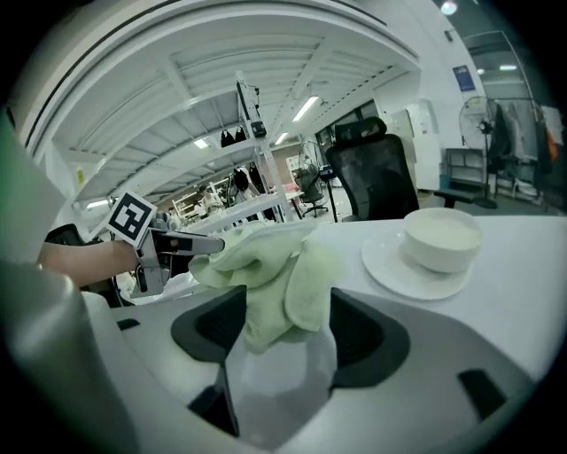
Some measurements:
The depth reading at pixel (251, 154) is 1.12 metres.
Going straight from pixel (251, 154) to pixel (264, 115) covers 2.77 metres.
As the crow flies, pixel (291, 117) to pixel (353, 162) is 3.70 metres.
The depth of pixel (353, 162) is 0.70 metres.
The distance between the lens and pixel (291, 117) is 3.22 metres.
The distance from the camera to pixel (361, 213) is 0.73 metres.
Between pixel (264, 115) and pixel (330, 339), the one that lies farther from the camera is pixel (264, 115).
